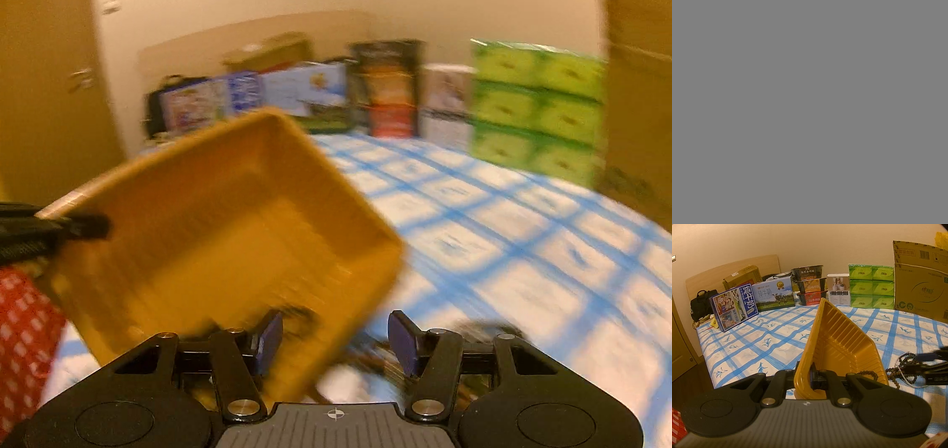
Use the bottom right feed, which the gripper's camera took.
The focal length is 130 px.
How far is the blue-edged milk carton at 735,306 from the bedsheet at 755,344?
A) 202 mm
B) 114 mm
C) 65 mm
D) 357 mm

D)

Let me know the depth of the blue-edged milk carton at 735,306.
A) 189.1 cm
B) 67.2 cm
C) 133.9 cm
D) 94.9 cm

B)

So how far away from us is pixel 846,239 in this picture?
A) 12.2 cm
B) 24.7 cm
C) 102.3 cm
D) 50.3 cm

C)

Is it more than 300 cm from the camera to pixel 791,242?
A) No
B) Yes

A)

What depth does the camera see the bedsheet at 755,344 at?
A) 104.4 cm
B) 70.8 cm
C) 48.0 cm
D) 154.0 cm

C)

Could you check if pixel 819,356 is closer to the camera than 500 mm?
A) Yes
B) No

A)

